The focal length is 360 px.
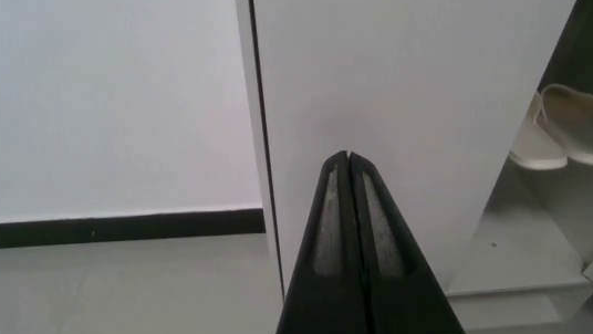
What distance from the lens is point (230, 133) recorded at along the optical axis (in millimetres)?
675

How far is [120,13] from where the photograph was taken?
21.28 inches

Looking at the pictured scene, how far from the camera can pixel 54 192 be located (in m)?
0.751

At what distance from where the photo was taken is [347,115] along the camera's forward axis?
321 mm

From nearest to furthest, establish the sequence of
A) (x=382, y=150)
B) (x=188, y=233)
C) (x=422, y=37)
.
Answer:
(x=422, y=37)
(x=382, y=150)
(x=188, y=233)

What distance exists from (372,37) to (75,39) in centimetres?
48.6

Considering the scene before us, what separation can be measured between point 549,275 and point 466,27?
1.621 ft

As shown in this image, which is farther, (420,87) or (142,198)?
(142,198)

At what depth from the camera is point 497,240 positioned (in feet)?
2.031

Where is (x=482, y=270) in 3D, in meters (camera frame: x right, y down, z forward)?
(0.310, 0.172, 0.578)

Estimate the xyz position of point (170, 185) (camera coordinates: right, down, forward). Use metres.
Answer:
(-0.252, 0.037, 0.749)

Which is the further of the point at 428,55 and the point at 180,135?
the point at 180,135

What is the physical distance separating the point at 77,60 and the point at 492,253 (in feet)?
2.436

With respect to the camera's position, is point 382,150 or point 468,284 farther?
point 468,284

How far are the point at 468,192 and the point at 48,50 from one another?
62.5 cm

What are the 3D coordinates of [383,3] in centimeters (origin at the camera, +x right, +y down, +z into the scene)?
(6.3, -11.8, 26.3)

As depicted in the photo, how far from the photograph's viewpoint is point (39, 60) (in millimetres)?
581

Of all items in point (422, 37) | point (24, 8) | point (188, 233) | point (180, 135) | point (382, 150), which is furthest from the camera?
point (188, 233)

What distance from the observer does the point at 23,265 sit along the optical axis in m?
0.794

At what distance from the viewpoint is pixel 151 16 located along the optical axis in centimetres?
54.3

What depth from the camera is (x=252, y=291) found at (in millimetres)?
727

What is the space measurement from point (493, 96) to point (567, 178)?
42.5cm
